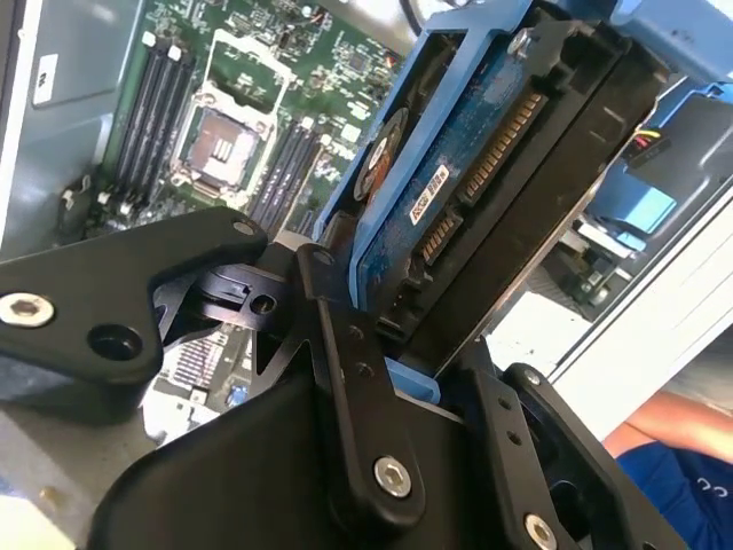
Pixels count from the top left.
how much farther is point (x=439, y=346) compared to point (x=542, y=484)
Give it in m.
Close to 0.029 m.
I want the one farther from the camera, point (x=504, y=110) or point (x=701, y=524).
That would be point (x=701, y=524).
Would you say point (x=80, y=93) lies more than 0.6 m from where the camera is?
Nope
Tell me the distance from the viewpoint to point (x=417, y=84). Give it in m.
The camera is 0.154 m from point (x=417, y=84).
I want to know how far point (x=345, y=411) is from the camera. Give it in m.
It's 0.072 m away.
